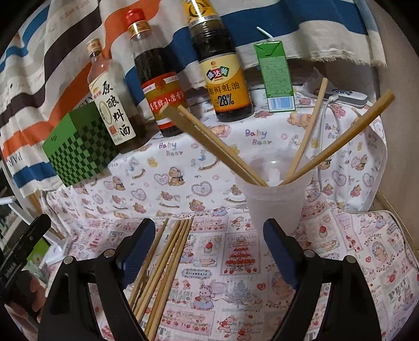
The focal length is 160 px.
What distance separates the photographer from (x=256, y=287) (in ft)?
0.518

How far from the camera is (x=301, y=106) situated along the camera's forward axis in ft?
0.675

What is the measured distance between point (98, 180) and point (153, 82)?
234mm

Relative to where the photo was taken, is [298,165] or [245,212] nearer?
[298,165]

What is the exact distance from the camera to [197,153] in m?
0.243

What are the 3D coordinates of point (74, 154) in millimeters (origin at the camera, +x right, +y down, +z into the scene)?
(-262, -43, 230)

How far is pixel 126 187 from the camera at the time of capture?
29.6 cm

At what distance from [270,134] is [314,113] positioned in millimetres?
71

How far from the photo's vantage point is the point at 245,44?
201mm

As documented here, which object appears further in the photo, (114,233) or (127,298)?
(114,233)

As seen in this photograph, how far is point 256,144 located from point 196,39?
17.9 centimetres

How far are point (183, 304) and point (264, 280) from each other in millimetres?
108

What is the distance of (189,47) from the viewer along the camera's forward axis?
195mm

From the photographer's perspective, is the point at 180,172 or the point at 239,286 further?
the point at 180,172

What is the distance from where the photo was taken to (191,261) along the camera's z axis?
0.720 feet

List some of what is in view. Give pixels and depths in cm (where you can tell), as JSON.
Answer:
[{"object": "white power strip", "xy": [348, 97]}, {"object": "green drink carton", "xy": [277, 76], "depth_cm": 17.6}, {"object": "translucent plastic cup", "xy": [275, 199], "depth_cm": 15.5}]

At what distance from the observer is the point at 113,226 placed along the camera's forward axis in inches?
13.54

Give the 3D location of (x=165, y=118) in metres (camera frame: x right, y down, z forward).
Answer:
(-0.072, -0.093, 0.241)
